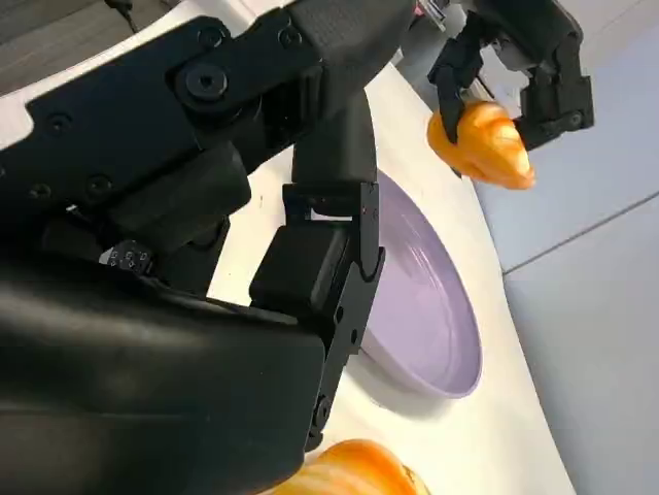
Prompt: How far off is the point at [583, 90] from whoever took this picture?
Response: 274 mm

